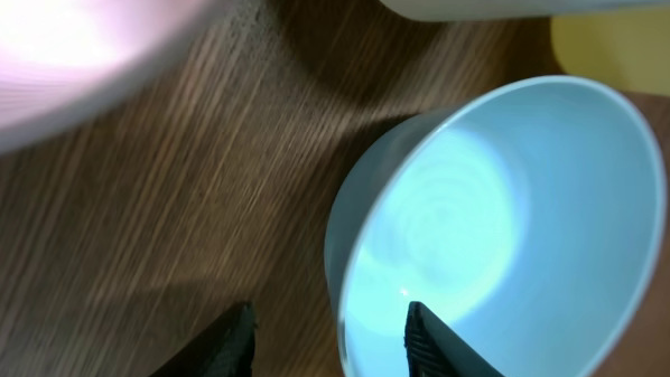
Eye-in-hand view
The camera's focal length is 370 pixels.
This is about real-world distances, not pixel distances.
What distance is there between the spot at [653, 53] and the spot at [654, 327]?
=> Close to 22.1cm.
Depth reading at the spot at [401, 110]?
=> Estimated at 13.5cm.
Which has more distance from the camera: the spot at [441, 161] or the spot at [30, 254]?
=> The spot at [441, 161] is more distant.
